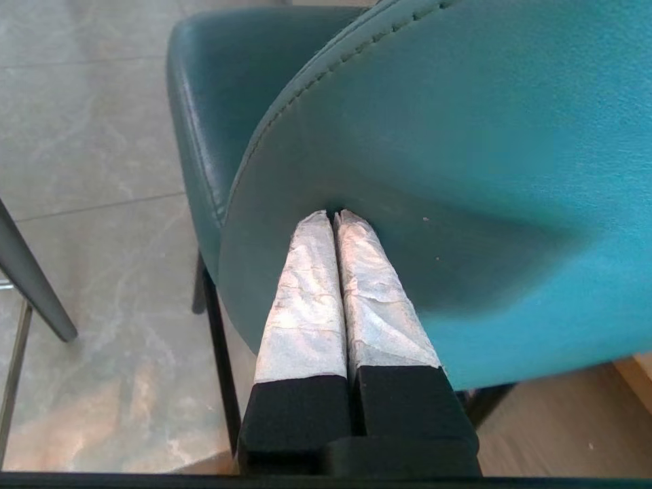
how far between the point at (13, 311) and the point at (3, 307)
I need it in metres. Roughly is fine.

0.02 meters.

In this picture, how far from the camera is the point at (222, 418)?
(1) 0.24 meters
(2) 0.78 meters
(3) 0.13 meters
(4) 0.43 meters

(2) 0.78 meters

What's the range from the camera to the point at (43, 53)?
(1) 1.32 meters
(2) 0.62 meters

(1) 1.32 meters

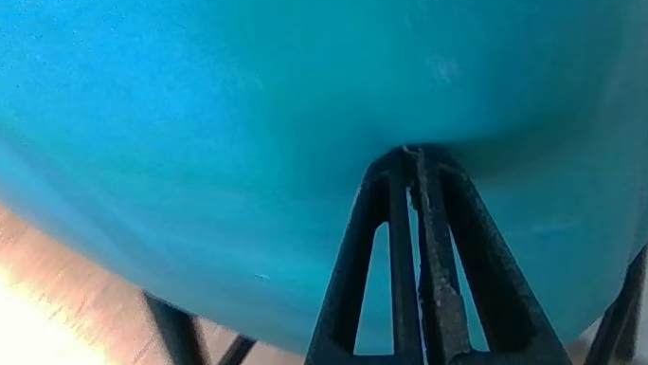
how far between the point at (297, 132) and the point at (434, 161)
(1) 0.03 meters
(2) 0.25 meters
(3) 0.13 meters
(4) 0.07 meters

(1) 0.03 meters

In this picture, how far from the camera is the point at (30, 283)?
(1) 1.14 meters
(2) 2.24 meters

(1) 1.14 meters

What's the range from the camera to the point at (297, 132)?
(1) 0.23 meters
(2) 0.35 meters
(3) 0.15 meters
(4) 0.54 meters

(3) 0.15 meters

